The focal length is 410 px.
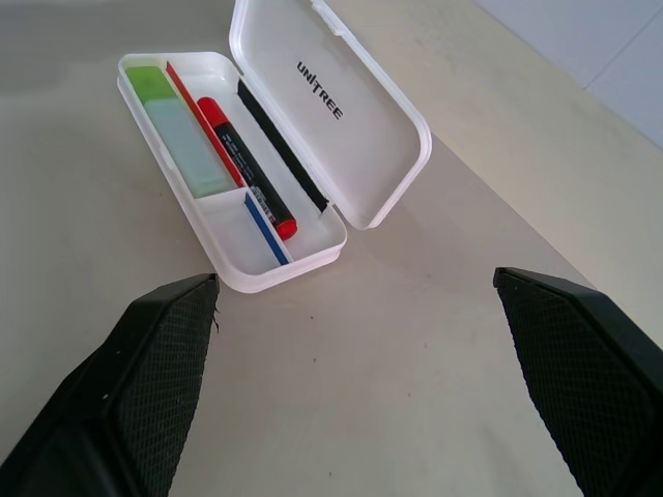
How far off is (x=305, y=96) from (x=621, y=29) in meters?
0.50

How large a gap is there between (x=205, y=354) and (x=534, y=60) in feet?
2.22

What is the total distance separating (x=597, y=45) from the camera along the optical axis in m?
0.55

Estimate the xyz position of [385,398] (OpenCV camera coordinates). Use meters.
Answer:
(0.034, 0.087, 0.234)

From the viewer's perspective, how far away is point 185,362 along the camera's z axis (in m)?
0.08

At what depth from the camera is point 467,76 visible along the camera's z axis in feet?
1.63

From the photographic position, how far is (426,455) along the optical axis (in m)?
0.22

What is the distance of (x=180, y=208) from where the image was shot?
0.26 meters

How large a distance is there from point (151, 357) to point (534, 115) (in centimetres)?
54.9

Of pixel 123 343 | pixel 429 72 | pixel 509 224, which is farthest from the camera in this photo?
pixel 429 72

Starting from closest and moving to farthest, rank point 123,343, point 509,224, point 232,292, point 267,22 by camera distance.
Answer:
point 123,343, point 232,292, point 267,22, point 509,224

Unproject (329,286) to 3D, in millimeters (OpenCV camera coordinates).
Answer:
(2, 25, 264)

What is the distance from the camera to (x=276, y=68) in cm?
30.0

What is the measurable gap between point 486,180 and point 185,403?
371mm

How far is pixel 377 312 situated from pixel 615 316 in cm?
19.9

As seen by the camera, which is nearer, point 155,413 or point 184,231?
point 155,413

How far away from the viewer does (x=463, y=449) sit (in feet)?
0.76

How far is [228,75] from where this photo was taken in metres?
0.33

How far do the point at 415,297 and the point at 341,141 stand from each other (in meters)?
0.12

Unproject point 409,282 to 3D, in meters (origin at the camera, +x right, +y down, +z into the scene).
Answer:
(0.058, 0.024, 0.287)

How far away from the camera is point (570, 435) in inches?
2.86

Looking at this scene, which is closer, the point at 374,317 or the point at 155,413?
the point at 155,413

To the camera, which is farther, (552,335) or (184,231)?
(184,231)
